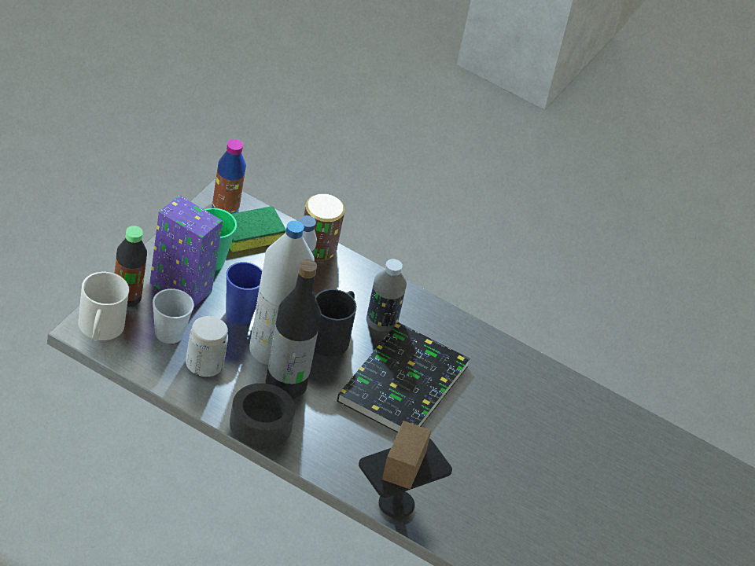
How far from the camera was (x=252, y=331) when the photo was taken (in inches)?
189.83

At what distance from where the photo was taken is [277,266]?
467.3 cm

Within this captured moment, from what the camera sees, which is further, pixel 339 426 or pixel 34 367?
pixel 34 367

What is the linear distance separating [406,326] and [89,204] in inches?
64.86

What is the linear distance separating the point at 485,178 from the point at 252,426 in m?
2.12

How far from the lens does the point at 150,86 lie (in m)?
6.71

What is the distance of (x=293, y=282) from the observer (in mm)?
4686

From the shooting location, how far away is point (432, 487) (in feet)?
15.37

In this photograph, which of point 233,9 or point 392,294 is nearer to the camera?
point 392,294

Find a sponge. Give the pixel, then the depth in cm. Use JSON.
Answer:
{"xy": [256, 229], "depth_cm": 503.5}

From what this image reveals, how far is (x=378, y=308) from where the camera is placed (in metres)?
4.90

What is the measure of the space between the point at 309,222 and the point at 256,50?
6.682 ft

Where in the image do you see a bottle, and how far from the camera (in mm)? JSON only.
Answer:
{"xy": [132, 263], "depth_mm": 4807}

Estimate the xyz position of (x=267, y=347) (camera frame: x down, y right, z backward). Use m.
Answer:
(0.117, -0.199, -4.805)

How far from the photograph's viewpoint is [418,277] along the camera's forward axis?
20.895 ft

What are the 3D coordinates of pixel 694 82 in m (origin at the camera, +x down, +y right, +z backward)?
(-0.529, 0.839, -7.049)

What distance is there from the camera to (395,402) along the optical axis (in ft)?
15.71

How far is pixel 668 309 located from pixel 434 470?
6.437 feet

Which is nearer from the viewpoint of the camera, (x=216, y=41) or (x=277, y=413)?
(x=277, y=413)
